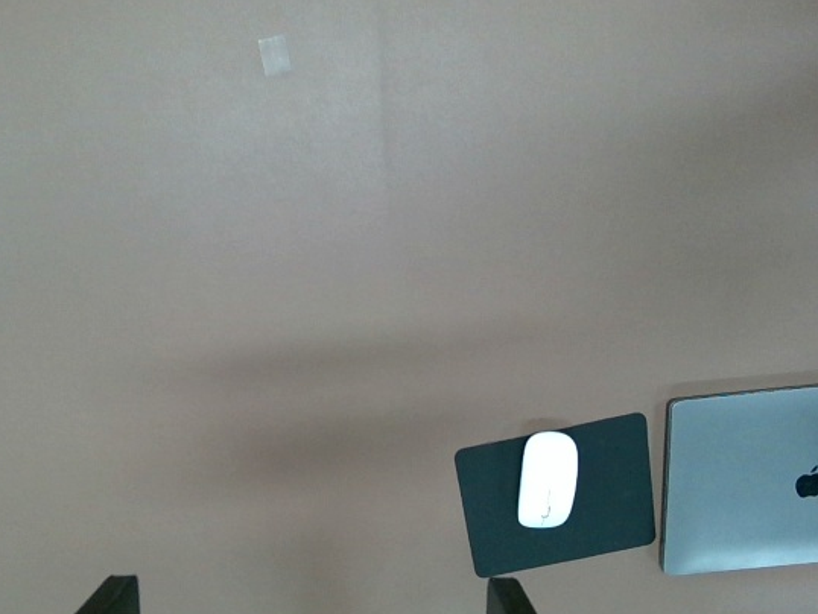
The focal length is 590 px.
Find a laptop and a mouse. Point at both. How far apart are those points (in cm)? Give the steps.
Laptop: pixel (751, 484), depth ≈ 63.2 cm
Mouse: pixel (549, 481), depth ≈ 61.9 cm
Difference in the image plane ≈ 22.5 cm
Depth difference = 63.2 - 61.9 = 1.3 cm
Straight-line distance = √(difference in the image plane² + depth difference²) = √(22.5² + 1.3²) = 22.5 cm
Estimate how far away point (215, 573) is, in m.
0.661
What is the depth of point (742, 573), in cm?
67.3
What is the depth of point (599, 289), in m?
0.581
